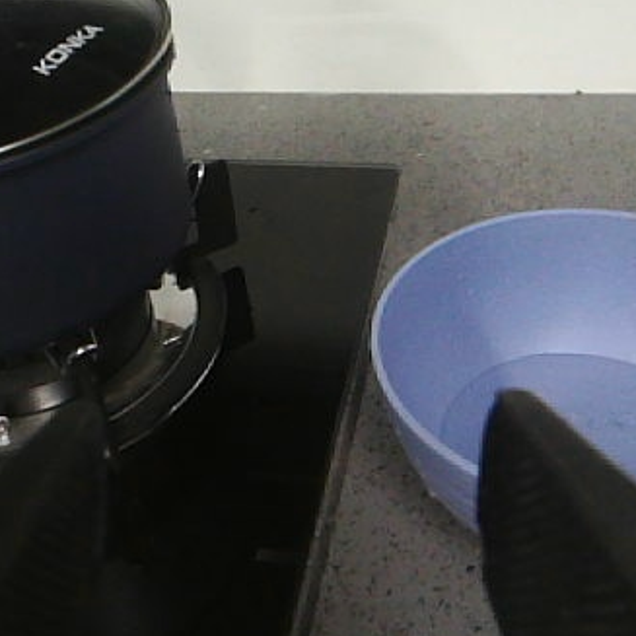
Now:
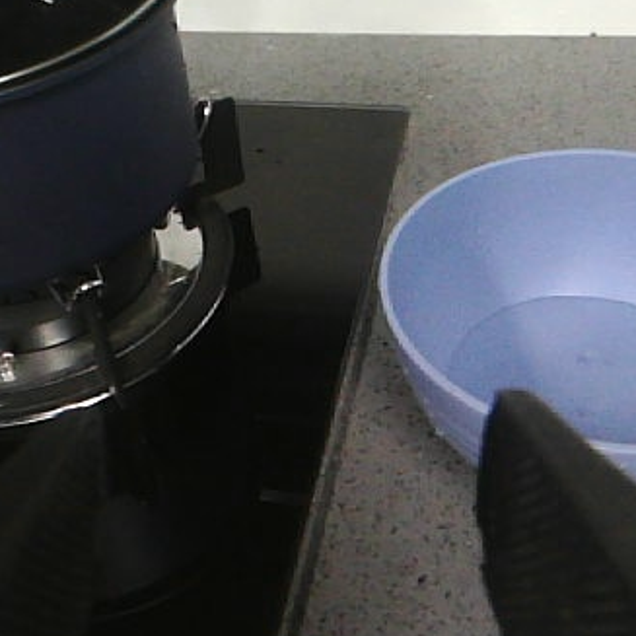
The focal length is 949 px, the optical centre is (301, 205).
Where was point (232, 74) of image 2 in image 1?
[225, 134]
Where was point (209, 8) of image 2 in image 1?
[202, 69]
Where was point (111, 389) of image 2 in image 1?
[106, 452]
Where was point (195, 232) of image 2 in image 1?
[189, 292]
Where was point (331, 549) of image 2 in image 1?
[327, 613]
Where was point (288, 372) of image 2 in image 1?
[282, 433]
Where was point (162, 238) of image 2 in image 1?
[156, 299]
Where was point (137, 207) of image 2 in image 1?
[132, 269]
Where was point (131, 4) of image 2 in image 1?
[126, 74]
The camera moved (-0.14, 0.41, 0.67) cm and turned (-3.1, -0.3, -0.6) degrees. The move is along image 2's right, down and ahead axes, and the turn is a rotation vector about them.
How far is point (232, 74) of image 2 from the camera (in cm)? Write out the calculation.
Same point in image 1: (225, 134)
Lens distortion: small
Corrected for the turn = (225, 134) rotated by (3.1, 0.3, 0.6) degrees = (231, 81)
Disparity in y = 81 − 74 = 7 px, too small to triangulate
Estimated depth ≈ 60.9 cm
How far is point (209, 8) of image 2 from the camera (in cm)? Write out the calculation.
Same point in image 1: (202, 69)
Lens distortion: small
Corrected for the turn = (202, 69) rotated by (3.1, 0.3, 0.6) degrees = (208, 15)
Disparity in y = 15 − 8 = 7 px, too small to triangulate
Estimated depth ≈ 65.5 cm
